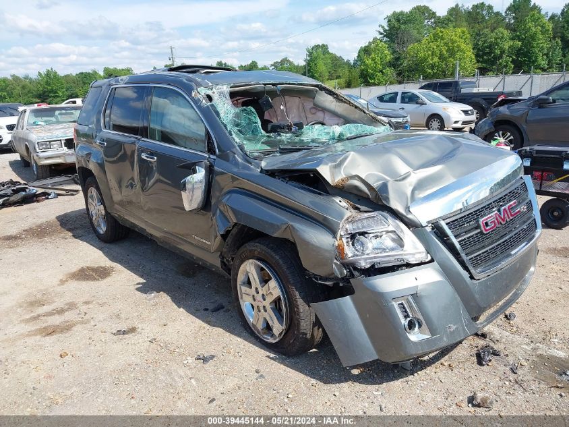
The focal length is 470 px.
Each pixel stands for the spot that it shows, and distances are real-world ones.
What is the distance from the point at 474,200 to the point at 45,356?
320 cm

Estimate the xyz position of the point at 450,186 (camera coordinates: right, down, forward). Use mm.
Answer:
(997, -162, 2816)

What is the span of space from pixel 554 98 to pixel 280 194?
8412 millimetres

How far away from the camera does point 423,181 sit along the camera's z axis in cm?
284

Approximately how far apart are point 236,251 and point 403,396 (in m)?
1.51

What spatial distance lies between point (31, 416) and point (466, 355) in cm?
279

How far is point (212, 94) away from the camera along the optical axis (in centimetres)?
385

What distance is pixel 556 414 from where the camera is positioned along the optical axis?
2.58 m

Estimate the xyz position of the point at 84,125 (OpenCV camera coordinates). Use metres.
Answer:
(-2.48, -1.09, 5.82)

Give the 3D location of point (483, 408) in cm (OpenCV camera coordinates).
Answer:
(113, 110, 266)

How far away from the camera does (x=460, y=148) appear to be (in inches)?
133

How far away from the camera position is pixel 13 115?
1868cm

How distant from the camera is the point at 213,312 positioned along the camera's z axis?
4004mm

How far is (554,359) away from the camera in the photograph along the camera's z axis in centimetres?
307

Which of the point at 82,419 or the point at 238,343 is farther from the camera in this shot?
the point at 238,343

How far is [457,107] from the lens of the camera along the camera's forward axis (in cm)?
1646

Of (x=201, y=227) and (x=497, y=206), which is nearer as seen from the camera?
(x=497, y=206)

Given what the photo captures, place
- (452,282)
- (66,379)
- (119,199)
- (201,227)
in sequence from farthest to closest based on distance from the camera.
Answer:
(119,199) > (201,227) > (66,379) > (452,282)

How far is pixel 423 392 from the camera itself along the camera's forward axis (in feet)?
9.23

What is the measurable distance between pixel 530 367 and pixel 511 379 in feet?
0.69

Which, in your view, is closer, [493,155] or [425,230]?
[425,230]

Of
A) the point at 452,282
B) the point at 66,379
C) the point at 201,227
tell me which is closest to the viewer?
the point at 452,282

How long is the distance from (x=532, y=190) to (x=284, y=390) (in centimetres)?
234
